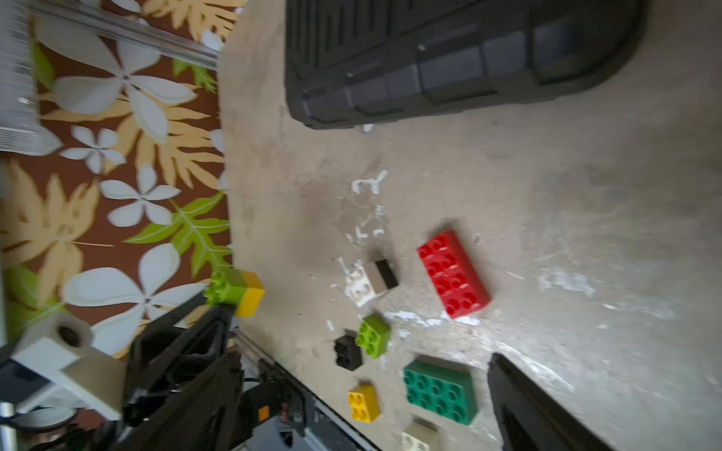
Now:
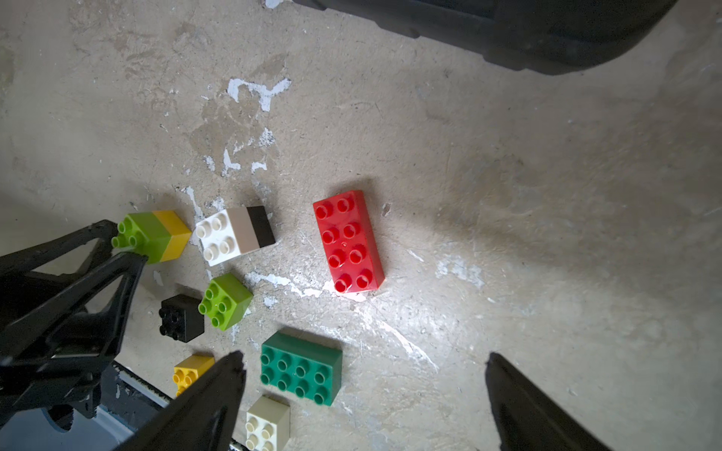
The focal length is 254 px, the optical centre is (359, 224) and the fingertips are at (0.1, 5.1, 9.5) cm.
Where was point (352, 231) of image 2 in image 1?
[448, 263]
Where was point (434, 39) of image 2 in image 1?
[475, 108]
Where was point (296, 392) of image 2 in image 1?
[437, 411]
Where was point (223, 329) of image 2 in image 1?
[375, 358]
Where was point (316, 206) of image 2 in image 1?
[419, 250]
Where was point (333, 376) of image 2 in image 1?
[465, 396]
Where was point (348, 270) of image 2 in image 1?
[453, 295]
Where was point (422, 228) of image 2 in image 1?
[513, 248]
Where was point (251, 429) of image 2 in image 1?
[407, 446]
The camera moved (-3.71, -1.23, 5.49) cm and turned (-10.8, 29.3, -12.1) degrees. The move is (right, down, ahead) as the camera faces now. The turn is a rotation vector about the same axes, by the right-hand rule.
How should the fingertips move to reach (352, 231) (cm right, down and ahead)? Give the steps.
Same point in image 1: (448, 263)
Lens distortion: small
With the camera's turn undone = (448, 263) rotated by (10.8, -29.3, 12.1) degrees = (310, 217)
Disparity in x = 310 - 352 = -42 px
Pixels from centre = 310 - 359 = -49 px
Depth = (focal length * move right - pixels from centre * move ahead) / disparity = (254 * (-3.71) - (-49) * 5.49) / (-42) = (-942.34 - (-269.01)) / (-42) = -673.33 / (-42) = 16.0 cm
Right of the camera = (x - centre x) * depth / focal length = (352 - 359) * 16.0 / 254 = -0.4 cm
Down from the camera = (y - centre y) * depth / focal length = (231 - 224) * 16.0 / 254 = 0.4 cm
From the fingertips = (right, down, depth) - fingertips = (-0.4, 0.4, 16.0) - (0.1, 5.1, 9.5) = (-0.5, -4.7, 6.5) cm
Would closing now pinch that exact spot? no
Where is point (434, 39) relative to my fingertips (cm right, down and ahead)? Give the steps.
Same point in image 1: (475, 108)
Lens distortion: small
With the camera's turn undone = (475, 108) rotated by (10.8, -29.3, 12.1) degrees = (368, 76)
Disparity in x = 368 - 434 = -66 px
Pixels from centre = 368 - 359 = 9 px
Depth = (focal length * move right - pixels from centre * move ahead) / disparity = (254 * (-3.71) - 9 * 5.49) / (-66) = (-942.34 - 49.41) / (-66) = -991.75 / (-66) = 15.0 cm
Right of the camera ≈ 4.4 cm
Down from the camera ≈ -10.2 cm
From the fingertips = (right, down, depth) - fingertips = (4.4, -10.2, 15.0) - (0.1, 5.1, 9.5) = (4.3, -15.3, 5.5) cm
Would closing now pinch that exact spot? no
